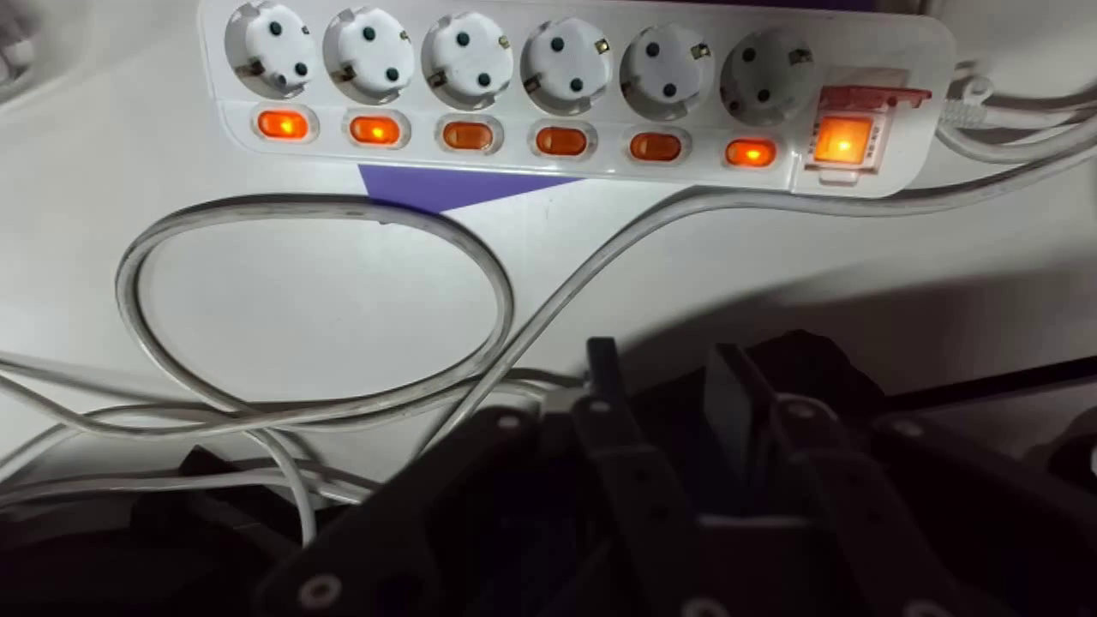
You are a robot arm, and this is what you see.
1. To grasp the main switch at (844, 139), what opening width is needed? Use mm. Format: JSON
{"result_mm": 23}
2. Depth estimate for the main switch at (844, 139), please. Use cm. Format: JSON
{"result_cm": 27.3}
